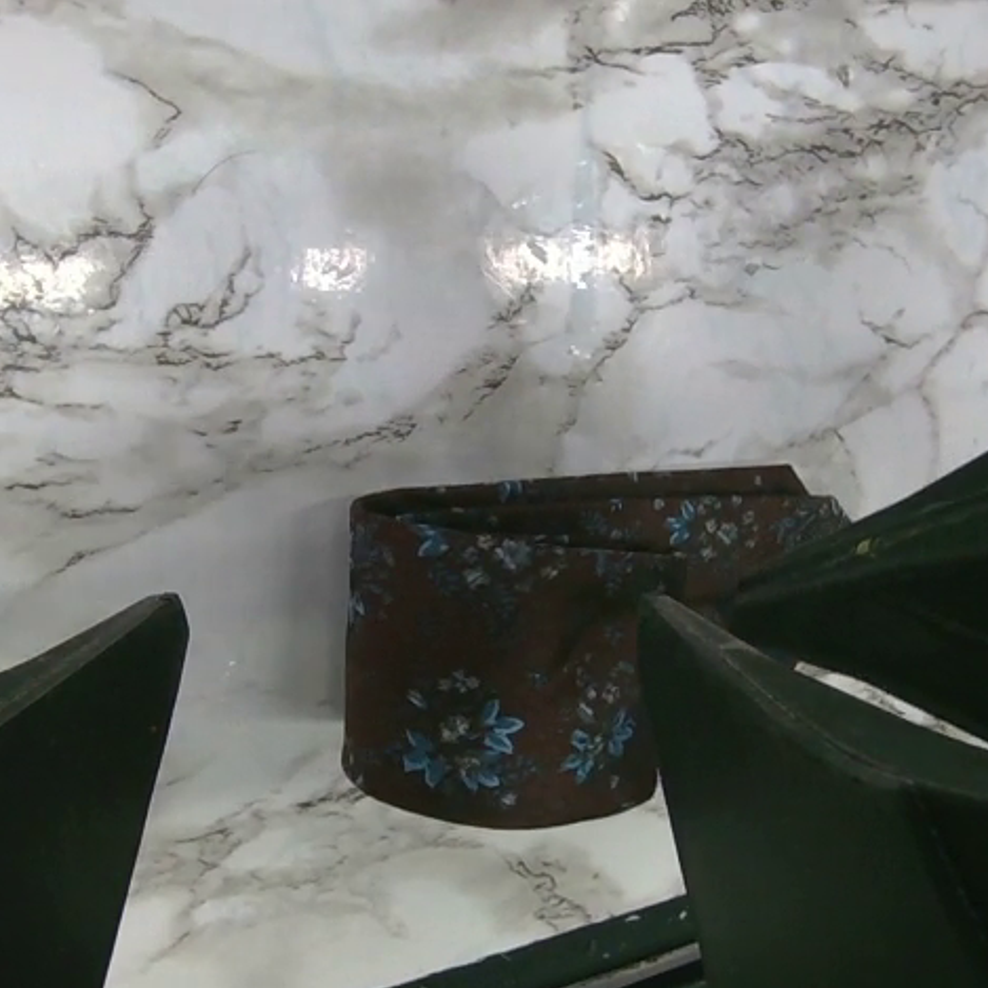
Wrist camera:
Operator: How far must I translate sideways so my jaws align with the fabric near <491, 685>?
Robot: 0.7 inches to the right
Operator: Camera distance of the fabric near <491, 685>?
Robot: roughly 7.1 inches
